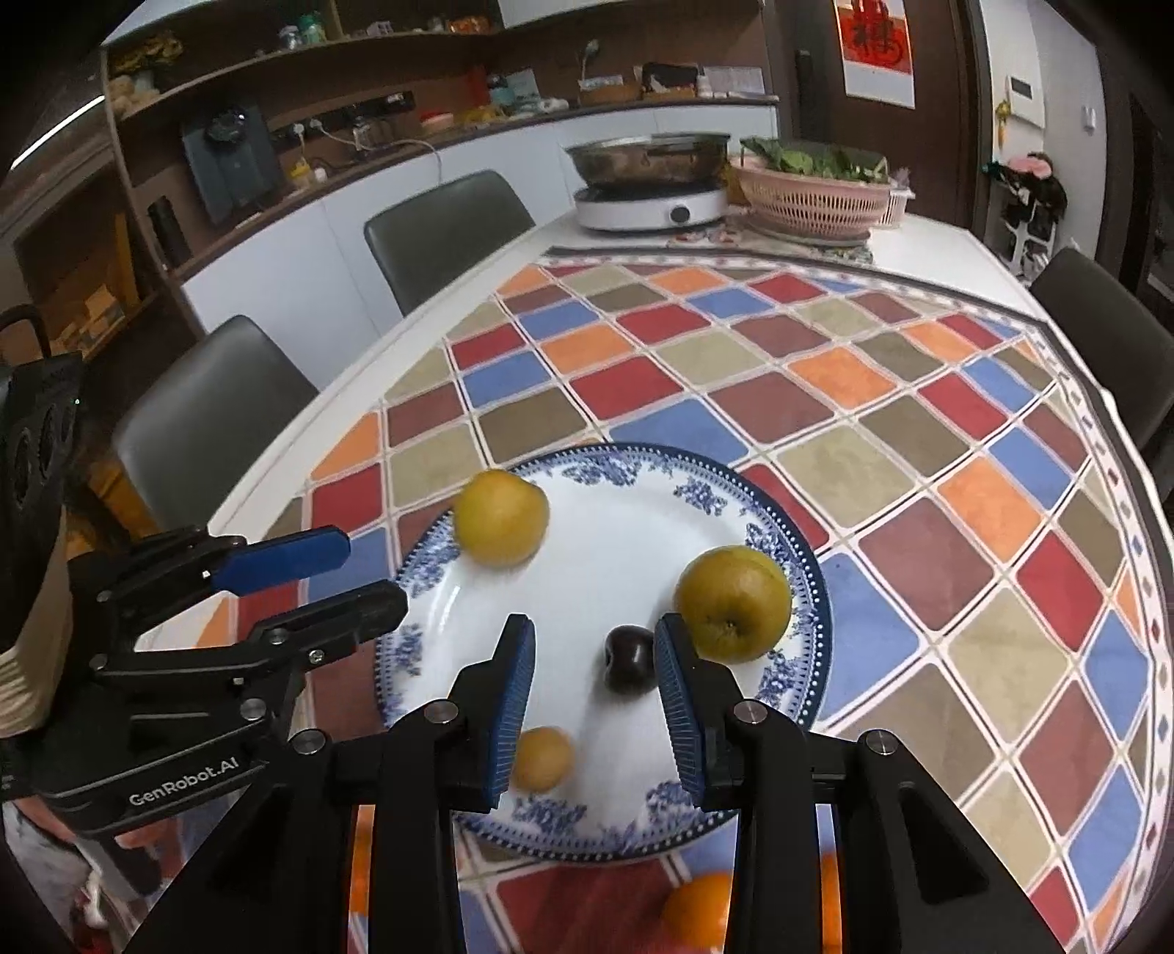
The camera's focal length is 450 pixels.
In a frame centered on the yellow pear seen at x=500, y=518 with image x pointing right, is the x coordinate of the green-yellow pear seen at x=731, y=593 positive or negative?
positive

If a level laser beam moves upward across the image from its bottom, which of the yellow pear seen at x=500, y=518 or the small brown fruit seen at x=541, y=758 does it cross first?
the small brown fruit

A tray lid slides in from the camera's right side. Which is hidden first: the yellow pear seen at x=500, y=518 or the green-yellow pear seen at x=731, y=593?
the green-yellow pear

